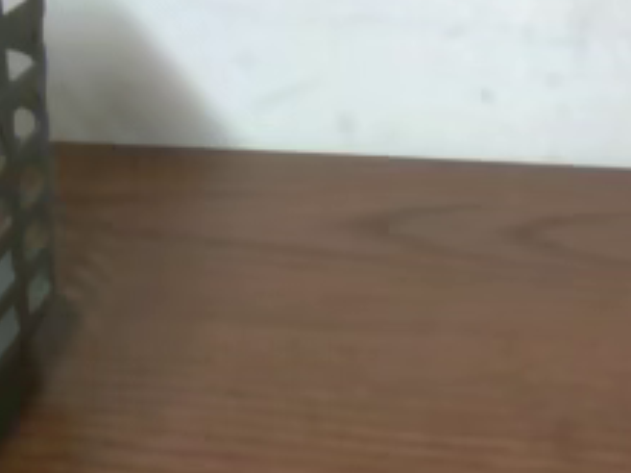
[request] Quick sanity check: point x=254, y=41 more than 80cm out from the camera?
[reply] No
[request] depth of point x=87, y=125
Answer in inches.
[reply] About 25.4in
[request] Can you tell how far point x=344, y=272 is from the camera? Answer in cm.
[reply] About 49.4cm
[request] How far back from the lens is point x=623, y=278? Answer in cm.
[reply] About 48.1cm
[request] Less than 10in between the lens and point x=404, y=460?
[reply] No
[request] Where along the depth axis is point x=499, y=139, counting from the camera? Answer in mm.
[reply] About 611mm
